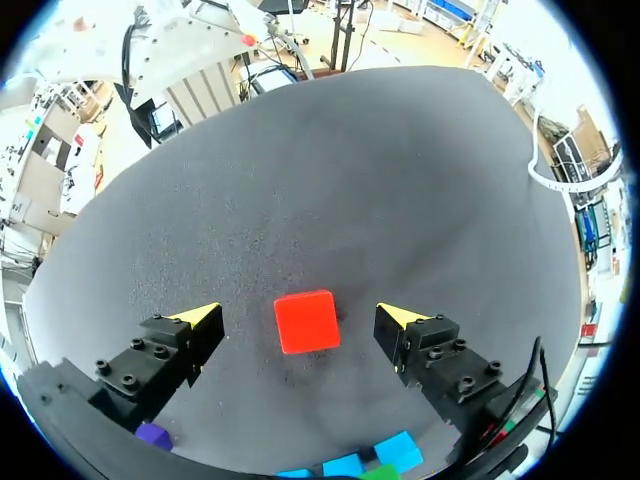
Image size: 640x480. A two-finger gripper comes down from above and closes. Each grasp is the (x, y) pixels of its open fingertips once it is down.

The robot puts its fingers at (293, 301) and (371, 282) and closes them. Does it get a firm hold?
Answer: No

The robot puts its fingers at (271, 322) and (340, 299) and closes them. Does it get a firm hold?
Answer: Yes

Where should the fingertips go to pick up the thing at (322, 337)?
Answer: [[265, 321], [349, 309]]

